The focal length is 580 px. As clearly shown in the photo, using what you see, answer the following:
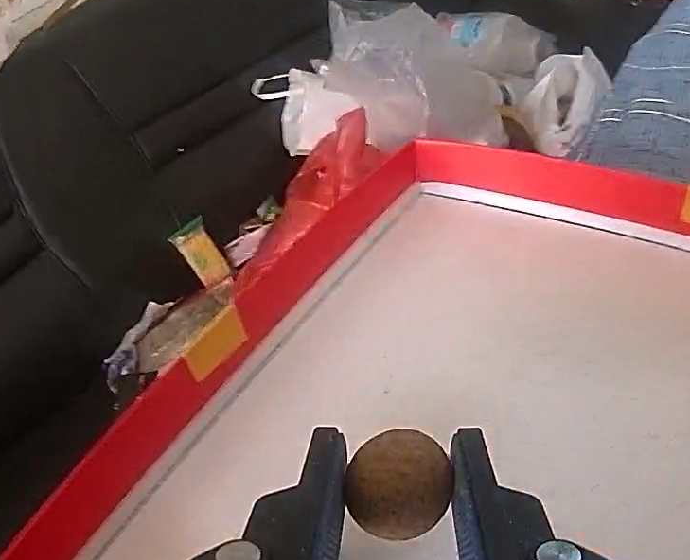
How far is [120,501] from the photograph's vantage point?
161mm

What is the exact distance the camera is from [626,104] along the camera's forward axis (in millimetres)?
310

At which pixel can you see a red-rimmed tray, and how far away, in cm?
(556, 186), 23.1 cm

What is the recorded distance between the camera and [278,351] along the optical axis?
0.207 meters

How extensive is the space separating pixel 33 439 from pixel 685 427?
85.1cm

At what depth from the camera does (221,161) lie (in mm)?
911

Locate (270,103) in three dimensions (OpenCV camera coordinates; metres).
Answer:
(-0.128, -0.295, 0.946)

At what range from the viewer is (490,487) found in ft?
0.308

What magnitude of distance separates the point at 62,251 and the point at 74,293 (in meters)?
0.065

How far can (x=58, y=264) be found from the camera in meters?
0.797

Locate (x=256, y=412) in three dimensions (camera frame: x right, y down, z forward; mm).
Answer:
(-29, 43, 188)

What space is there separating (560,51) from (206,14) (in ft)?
2.076

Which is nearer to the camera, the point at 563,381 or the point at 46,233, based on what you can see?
the point at 563,381

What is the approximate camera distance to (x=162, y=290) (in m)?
0.860

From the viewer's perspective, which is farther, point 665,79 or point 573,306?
point 665,79

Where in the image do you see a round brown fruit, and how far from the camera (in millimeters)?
(399, 487), 106 millimeters

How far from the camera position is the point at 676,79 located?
31.9 centimetres

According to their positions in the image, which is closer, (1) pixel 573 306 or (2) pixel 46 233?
(1) pixel 573 306

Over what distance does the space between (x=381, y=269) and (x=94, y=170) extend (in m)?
0.725
